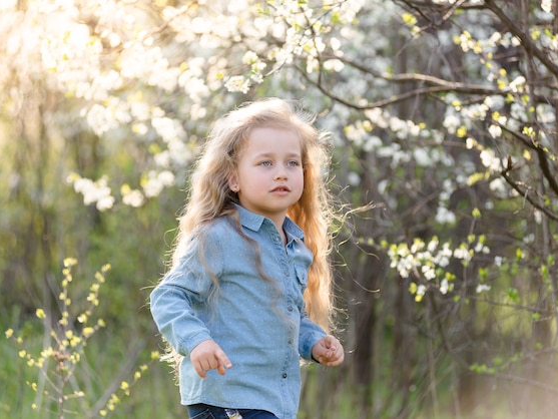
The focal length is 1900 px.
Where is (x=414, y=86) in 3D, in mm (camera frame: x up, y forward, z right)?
(756, 11734, 833)

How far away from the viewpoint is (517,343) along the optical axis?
10101 mm

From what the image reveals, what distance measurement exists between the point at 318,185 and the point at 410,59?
23.2 feet

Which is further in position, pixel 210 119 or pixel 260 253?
pixel 210 119

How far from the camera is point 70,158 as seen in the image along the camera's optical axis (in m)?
15.4

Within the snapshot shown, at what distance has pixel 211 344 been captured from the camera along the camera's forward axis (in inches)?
180

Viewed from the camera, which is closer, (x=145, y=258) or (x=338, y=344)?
(x=338, y=344)

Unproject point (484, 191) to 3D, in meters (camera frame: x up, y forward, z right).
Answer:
(0.10, 10.90, 1.18)

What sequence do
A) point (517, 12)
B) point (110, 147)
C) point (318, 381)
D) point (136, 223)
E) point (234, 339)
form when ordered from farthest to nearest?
point (110, 147) > point (136, 223) > point (318, 381) > point (517, 12) > point (234, 339)

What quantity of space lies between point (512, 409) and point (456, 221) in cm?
145

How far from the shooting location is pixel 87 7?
846 centimetres

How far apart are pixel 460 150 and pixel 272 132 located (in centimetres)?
667

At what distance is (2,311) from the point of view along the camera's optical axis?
12462 mm

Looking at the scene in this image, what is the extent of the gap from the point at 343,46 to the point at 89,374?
8.50ft

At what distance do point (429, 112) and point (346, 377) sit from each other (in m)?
1.81

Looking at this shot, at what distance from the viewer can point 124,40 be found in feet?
34.1

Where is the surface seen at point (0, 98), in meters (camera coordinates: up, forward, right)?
(0.69, 11.86, -1.73)

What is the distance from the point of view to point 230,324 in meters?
5.09

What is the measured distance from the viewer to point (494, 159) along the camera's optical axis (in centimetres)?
773

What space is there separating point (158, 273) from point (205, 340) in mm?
8119

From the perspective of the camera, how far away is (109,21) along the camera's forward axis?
27.3 ft

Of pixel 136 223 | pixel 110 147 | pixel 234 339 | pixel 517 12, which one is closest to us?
pixel 234 339

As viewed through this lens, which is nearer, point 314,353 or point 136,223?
point 314,353
